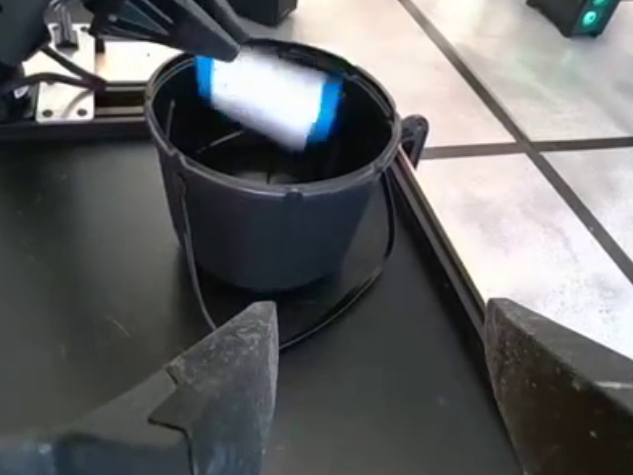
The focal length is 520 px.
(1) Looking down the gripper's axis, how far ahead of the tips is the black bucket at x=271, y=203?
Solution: Looks like 20.2 centimeters.
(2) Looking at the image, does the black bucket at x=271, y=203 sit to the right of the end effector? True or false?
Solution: false
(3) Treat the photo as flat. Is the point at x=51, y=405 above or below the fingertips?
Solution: In the photo, the point at x=51, y=405 is below the fingertips.
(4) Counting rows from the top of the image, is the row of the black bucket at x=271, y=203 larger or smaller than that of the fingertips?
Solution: The row number is smaller for the black bucket at x=271, y=203.
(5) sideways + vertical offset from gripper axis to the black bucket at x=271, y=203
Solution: You'd move 4.4 centimeters left and 3.3 centimeters down.
